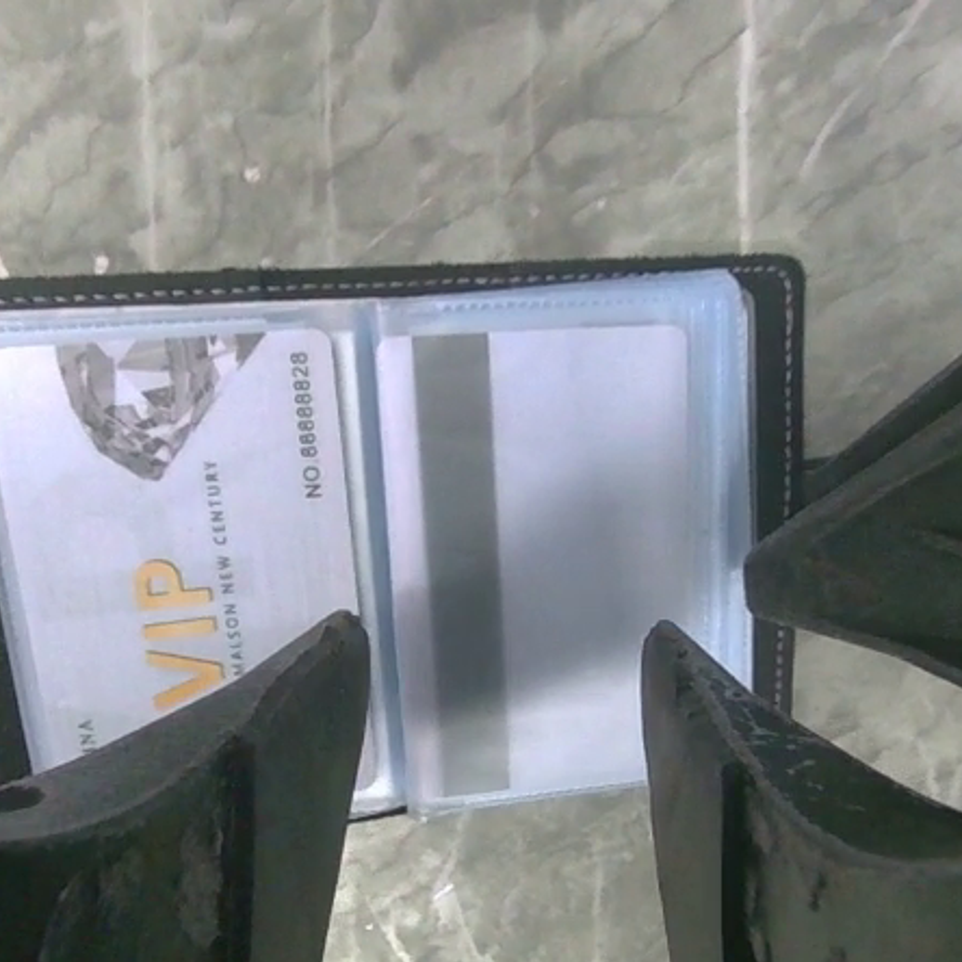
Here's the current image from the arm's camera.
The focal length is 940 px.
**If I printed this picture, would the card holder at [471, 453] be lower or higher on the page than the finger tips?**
higher

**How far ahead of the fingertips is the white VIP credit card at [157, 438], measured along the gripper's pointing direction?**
25 mm

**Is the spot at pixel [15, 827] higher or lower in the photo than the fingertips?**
lower

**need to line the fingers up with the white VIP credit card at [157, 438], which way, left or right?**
left

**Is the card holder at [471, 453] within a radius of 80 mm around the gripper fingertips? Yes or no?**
yes

